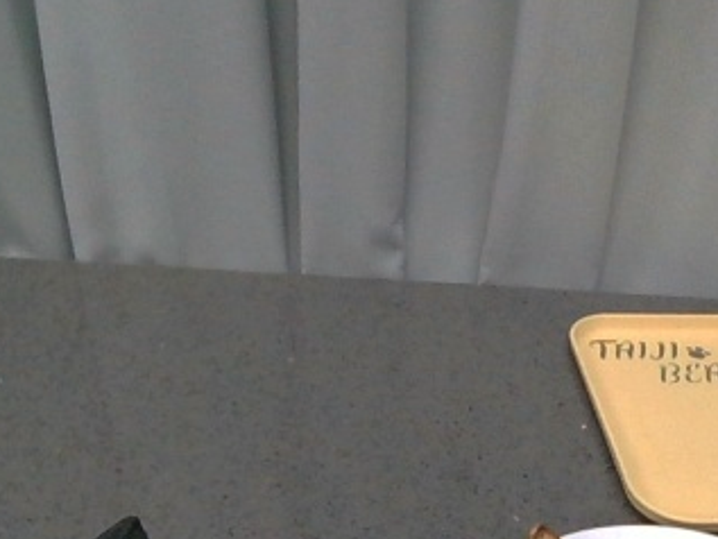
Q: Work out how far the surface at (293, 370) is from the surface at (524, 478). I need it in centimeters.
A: 18.7 cm
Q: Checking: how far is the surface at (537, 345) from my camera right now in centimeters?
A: 65.8 cm
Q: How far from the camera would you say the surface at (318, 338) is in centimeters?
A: 66.6 cm
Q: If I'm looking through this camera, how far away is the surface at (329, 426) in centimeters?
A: 56.4 cm
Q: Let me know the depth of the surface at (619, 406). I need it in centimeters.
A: 58.2 cm
